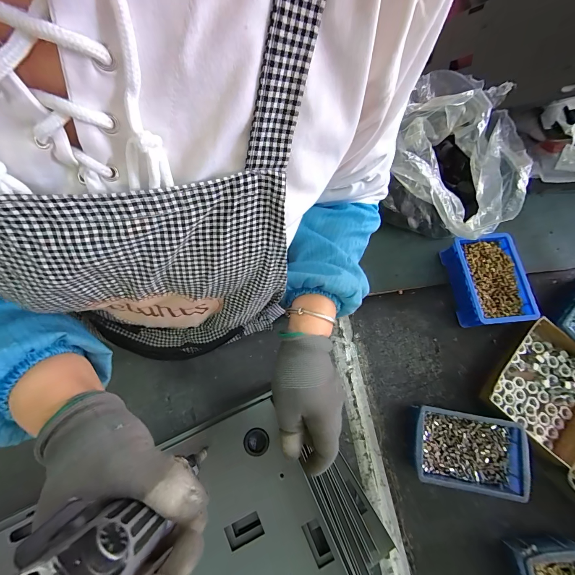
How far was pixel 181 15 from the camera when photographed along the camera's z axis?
112mm

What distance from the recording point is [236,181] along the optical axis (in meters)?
0.164

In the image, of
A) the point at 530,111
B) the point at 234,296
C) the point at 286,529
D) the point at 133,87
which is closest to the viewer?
the point at 133,87

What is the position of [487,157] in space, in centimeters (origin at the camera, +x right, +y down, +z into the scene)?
(31.7, -20.7, 44.4)

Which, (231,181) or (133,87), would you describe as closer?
(133,87)

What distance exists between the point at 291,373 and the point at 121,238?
0.194 meters

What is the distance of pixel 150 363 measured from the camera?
0.439 m

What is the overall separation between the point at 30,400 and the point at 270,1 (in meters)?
0.293

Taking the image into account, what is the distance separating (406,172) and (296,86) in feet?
1.104

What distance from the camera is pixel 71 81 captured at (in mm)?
115

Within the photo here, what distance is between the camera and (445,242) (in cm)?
49.0

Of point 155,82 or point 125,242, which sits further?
point 125,242

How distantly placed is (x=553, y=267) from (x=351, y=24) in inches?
23.77

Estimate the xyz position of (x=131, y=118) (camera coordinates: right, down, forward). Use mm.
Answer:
(-72, -78, 129)

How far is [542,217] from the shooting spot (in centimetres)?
50.5

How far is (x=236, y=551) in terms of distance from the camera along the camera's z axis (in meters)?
0.311

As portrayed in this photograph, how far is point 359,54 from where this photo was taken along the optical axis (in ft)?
0.487

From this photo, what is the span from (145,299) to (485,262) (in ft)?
1.631

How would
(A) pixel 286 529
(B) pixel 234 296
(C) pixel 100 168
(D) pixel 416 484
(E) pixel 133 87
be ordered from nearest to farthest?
(E) pixel 133 87, (C) pixel 100 168, (B) pixel 234 296, (A) pixel 286 529, (D) pixel 416 484

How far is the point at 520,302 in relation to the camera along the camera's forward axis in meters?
0.438

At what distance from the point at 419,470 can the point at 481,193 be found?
0.416 meters

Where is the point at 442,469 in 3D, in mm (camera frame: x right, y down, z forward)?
(217, 255, 392)

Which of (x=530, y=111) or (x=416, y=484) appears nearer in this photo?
(x=416, y=484)
